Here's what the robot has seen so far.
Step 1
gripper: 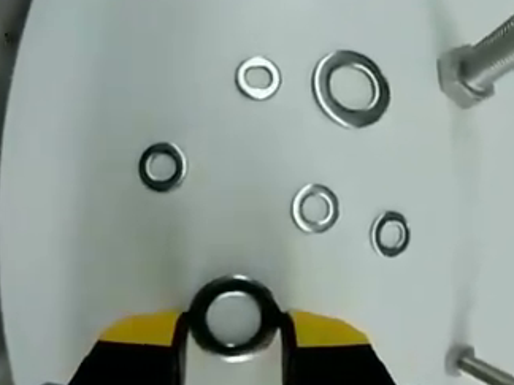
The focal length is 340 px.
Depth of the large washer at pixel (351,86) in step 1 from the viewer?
~5.5 inches.
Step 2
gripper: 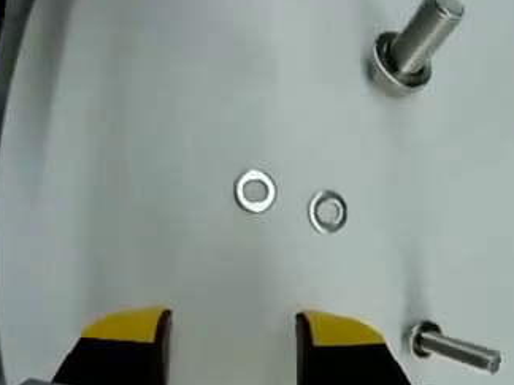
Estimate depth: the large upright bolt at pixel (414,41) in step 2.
~5.4 inches.
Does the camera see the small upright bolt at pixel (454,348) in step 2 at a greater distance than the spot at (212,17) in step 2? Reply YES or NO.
NO.
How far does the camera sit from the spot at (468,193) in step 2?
~6.7 inches.
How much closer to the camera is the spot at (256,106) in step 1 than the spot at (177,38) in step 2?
1.4 inches.
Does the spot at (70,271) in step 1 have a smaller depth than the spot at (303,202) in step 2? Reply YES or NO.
YES.
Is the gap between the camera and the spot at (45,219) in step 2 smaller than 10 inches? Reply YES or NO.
YES.
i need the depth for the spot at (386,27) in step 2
~7.3 inches.
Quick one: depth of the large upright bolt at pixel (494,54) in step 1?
~4.3 inches.
